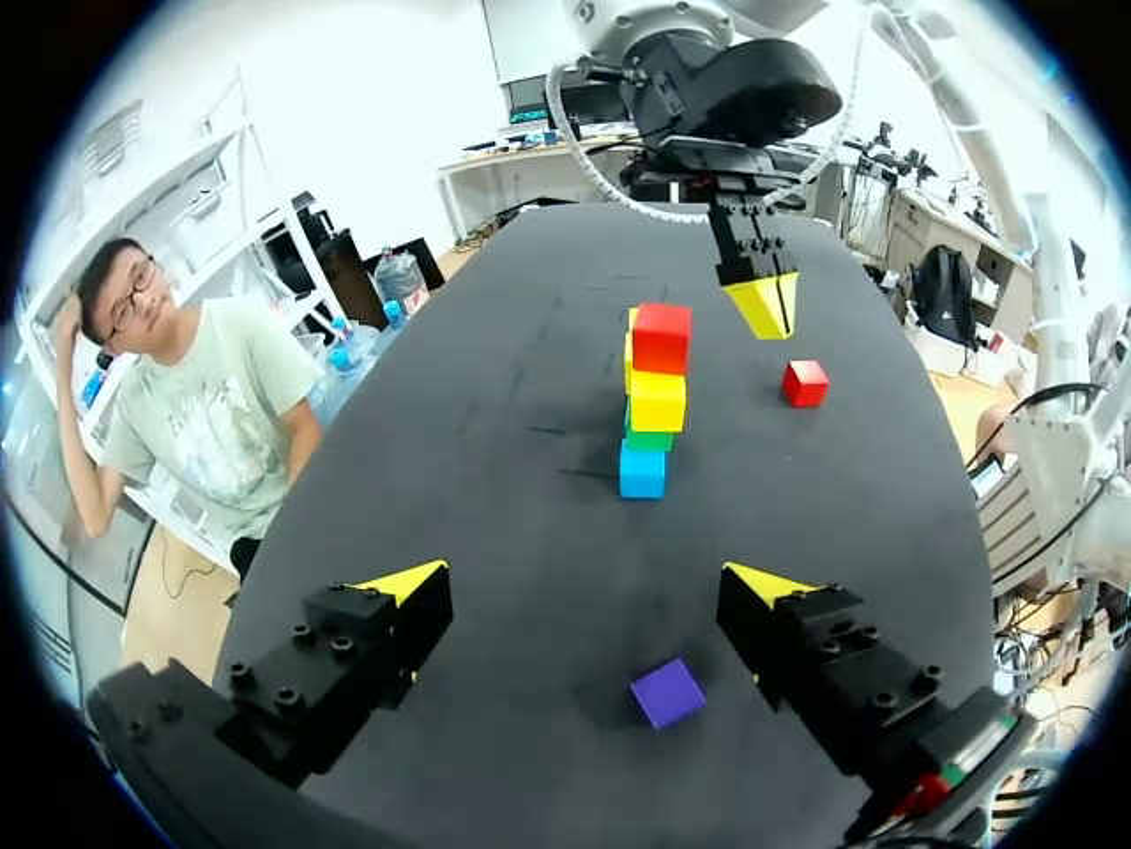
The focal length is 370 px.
Q1. Compared to 70 millimetres, is the red cube seen at (661, 331) wider?
A1. no

Q2. Check whether the width of the yellow cube seen at (658, 397) is under 60 millimetres.
A2. yes

Q3. Straight-line distance, the red cube seen at (661, 331) to the yellow cube seen at (658, 397)?
A3. approx. 36 millimetres

